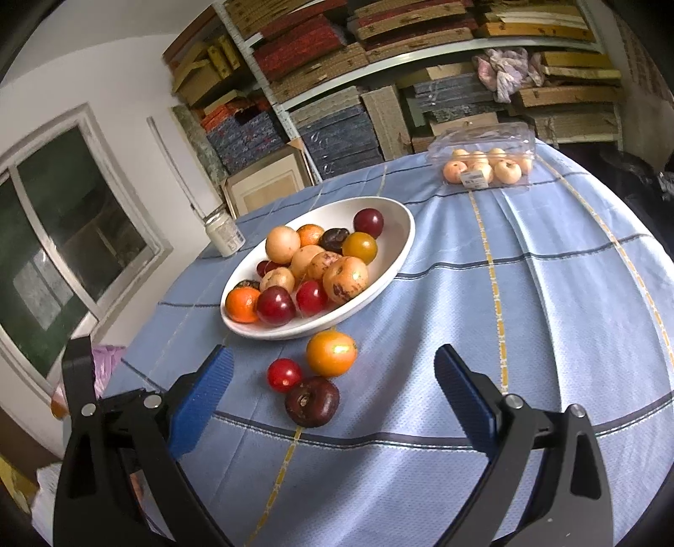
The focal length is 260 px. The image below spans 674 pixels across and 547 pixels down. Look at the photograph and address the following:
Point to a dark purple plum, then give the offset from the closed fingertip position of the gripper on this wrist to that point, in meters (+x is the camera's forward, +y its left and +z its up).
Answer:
(312, 400), offset (0.041, 0.016, -0.052)

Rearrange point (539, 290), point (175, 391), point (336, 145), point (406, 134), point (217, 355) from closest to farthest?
1. point (175, 391)
2. point (217, 355)
3. point (539, 290)
4. point (406, 134)
5. point (336, 145)

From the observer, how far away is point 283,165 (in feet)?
4.295

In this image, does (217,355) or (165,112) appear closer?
(217,355)

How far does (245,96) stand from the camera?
141.2 cm

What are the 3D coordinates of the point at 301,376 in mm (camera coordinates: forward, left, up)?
(199, 25, -81)

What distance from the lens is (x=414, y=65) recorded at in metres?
0.912

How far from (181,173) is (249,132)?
49.4 cm

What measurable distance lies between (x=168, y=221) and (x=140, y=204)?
0.690 ft

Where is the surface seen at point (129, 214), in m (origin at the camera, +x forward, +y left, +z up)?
(1.110, 1.154, 0.357)

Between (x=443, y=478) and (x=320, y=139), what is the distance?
1436 mm

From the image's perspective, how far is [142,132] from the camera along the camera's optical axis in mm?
1062

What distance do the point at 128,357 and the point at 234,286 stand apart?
311 mm

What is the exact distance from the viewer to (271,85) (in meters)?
1.064

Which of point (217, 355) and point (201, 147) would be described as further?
point (201, 147)

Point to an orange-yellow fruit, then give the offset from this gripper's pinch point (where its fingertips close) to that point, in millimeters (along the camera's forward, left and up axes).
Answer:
(331, 352), offset (54, 2, -18)

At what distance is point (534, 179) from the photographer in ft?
0.896

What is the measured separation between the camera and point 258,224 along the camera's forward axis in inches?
24.45

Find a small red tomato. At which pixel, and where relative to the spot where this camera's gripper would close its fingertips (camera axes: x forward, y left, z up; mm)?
[284,374], offset (64, 39, -41)

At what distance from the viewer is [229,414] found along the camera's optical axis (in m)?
0.210
